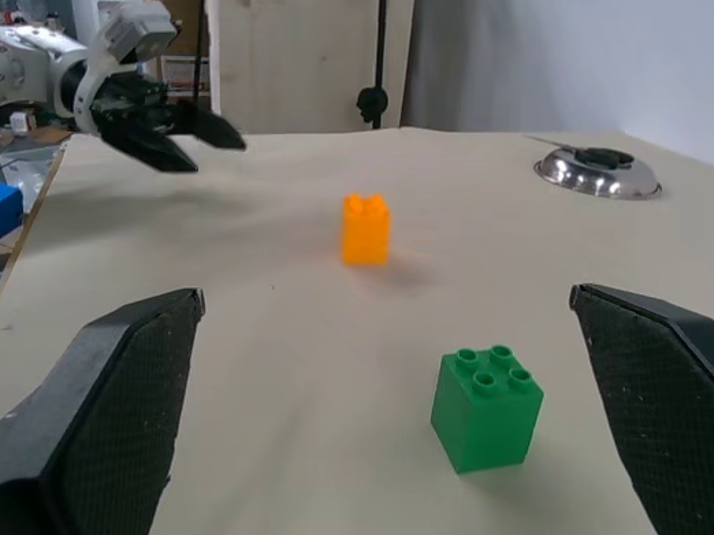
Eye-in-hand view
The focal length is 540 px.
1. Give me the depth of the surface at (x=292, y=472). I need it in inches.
8.3 in
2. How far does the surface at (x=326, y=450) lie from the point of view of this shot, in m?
0.223 m
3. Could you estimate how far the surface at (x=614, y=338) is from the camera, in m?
0.089 m
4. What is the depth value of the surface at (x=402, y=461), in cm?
22.0 cm
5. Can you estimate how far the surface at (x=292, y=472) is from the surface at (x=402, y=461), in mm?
45 mm
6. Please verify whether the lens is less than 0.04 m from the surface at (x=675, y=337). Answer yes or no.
no
